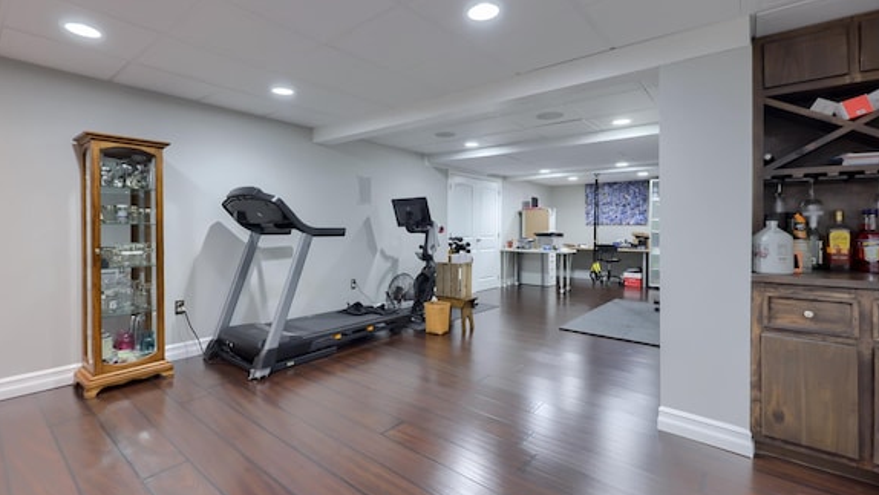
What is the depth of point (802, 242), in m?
2.243
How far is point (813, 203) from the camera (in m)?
2.352
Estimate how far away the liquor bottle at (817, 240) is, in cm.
236.1
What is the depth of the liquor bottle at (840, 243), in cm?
224.0
